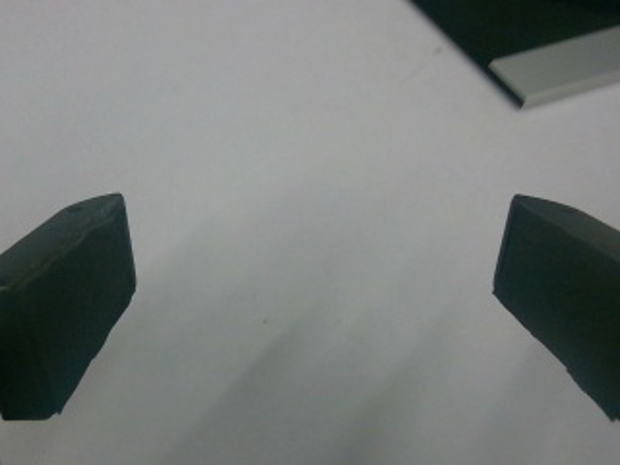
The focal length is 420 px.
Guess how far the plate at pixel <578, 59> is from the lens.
Depth: 235 millimeters.
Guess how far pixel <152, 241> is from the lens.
Depth: 164 millimeters.
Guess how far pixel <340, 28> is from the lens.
Depth: 257 millimeters.
